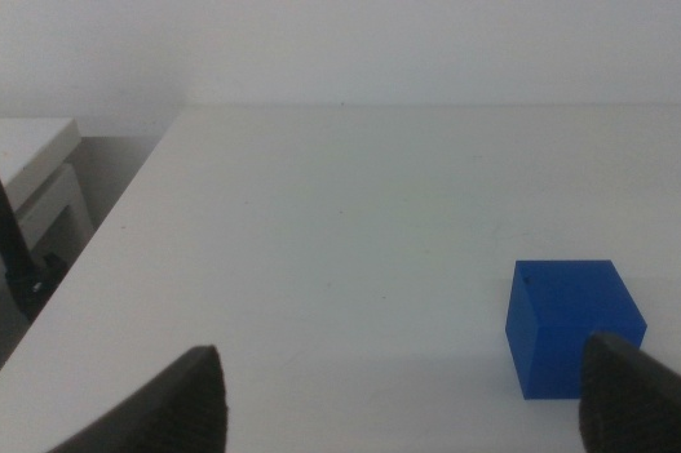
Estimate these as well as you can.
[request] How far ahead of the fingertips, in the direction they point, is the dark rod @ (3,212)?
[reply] 11.9 inches
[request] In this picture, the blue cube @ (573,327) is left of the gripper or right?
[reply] right
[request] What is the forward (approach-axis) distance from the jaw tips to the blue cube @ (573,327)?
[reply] 5.2 inches
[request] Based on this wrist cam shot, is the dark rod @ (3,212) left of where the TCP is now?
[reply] yes
